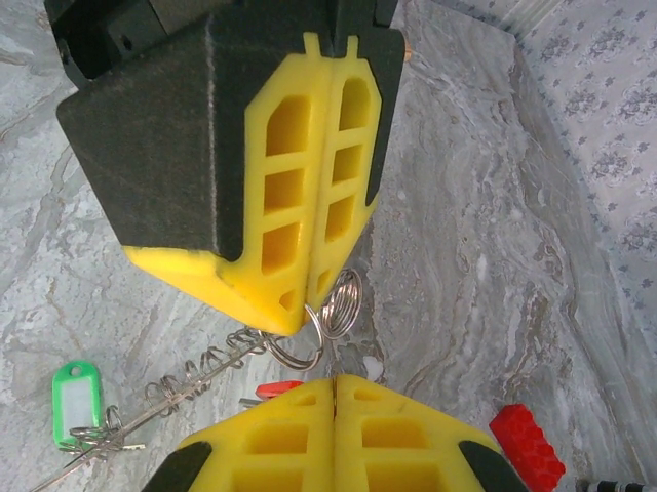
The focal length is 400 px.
distance the spot at pixel (417, 100) and the green key at (74, 392)
Give it in cm. Just the number.
=> 44.7
dist the spot at pixel (592, 149) to the spot at pixel (202, 186)? Give it in cm. Just the number.
=> 69.7
Straight-line distance, the spot at pixel (349, 444) to the spot at pixel (467, 161)? Give it in cm. Just the number.
=> 47.2
